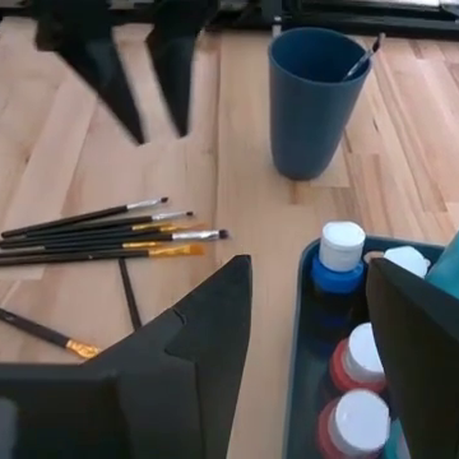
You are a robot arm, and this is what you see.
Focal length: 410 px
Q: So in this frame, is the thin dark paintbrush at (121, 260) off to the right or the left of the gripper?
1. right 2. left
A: 2.
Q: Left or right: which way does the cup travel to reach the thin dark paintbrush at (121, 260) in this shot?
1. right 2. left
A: 2.
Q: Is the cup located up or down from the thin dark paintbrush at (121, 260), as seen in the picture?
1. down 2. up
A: 2.
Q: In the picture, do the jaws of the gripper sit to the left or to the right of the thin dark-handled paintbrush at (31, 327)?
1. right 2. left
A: 1.
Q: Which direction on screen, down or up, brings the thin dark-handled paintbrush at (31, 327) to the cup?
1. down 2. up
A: 2.
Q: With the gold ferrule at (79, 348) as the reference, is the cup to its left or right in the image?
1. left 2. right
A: 2.
